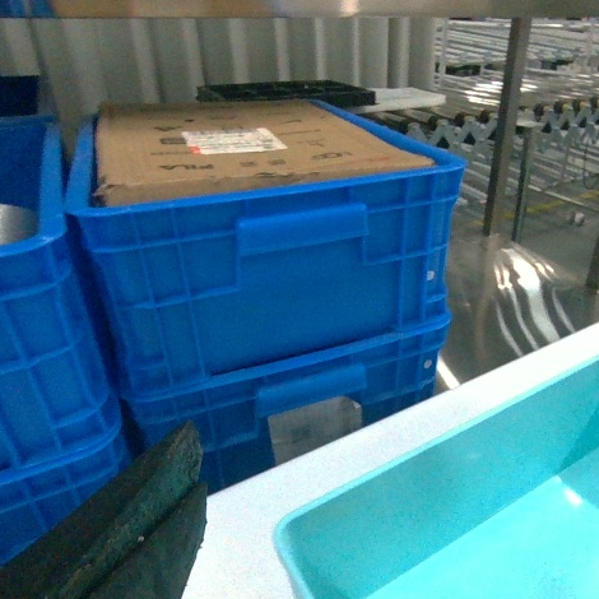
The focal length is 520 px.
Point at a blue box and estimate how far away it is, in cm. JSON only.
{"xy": [221, 283], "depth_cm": 40.0}
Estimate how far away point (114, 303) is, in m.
0.377
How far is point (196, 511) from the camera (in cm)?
9.8
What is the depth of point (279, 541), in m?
0.241
